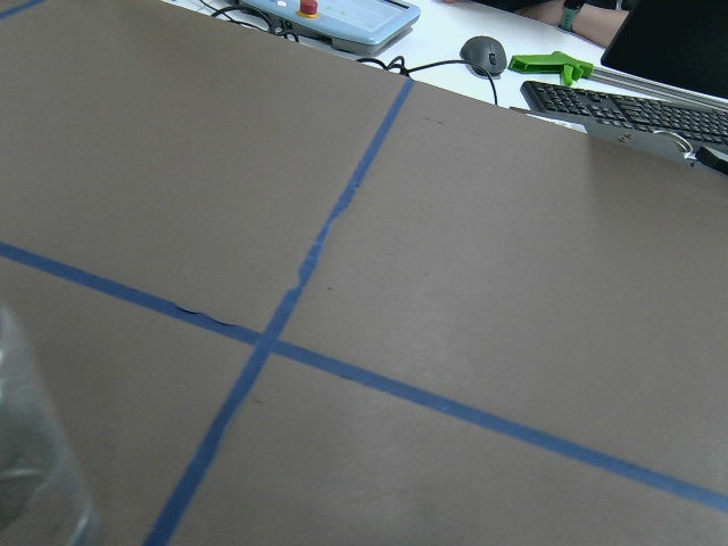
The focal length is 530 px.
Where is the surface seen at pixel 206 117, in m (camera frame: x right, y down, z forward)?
(-0.141, -0.137, 0.468)

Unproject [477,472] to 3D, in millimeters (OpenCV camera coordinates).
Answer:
(61, 110, 286)

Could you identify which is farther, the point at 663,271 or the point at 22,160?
the point at 663,271

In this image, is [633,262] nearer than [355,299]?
No

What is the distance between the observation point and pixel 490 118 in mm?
570

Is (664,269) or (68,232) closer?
(68,232)

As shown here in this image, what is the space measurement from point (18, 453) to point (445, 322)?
0.25 meters

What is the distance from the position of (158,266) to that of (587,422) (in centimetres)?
28.8

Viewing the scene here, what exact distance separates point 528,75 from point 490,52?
0.264ft

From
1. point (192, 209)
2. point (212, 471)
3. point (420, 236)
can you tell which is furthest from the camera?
point (420, 236)

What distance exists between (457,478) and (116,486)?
17.1cm

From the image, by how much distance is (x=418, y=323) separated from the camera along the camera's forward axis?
351mm

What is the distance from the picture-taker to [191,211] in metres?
0.38

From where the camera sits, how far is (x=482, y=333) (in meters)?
0.36

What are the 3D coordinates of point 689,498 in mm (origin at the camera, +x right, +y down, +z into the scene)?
(187, 131, 301)

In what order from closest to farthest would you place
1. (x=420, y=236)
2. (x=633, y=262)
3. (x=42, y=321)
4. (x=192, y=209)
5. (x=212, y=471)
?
(x=212, y=471) < (x=42, y=321) < (x=192, y=209) < (x=420, y=236) < (x=633, y=262)

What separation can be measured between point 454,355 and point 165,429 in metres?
0.18

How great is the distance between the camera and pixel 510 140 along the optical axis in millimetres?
547

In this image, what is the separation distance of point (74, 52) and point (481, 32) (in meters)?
0.78

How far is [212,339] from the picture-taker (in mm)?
312

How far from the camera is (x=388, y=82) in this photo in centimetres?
58.3

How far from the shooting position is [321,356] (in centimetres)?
31.9

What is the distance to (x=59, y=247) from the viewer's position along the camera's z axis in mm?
337
